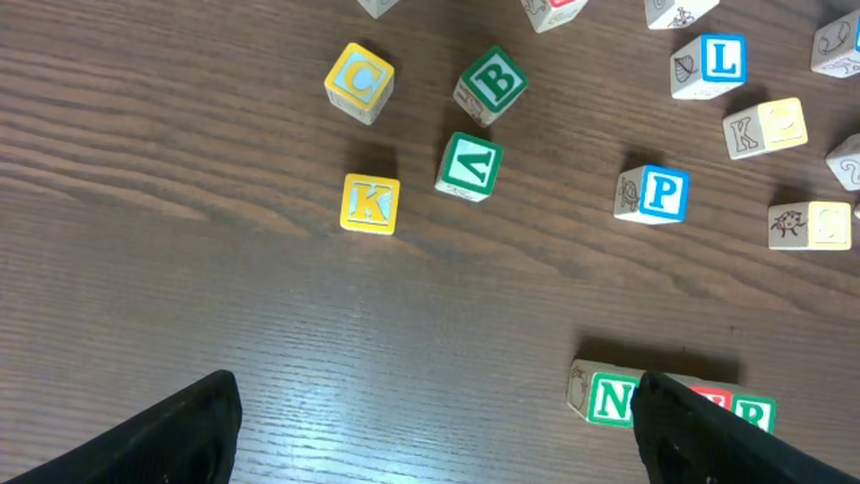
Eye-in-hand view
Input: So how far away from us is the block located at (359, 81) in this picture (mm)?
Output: 242 mm
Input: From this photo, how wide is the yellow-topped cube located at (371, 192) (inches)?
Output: 1.2 in
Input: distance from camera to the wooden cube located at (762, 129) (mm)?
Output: 269 mm
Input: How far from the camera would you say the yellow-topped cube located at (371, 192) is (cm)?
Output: 24.1 cm
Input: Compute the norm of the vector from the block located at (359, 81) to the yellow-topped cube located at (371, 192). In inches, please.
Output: 2.5 in
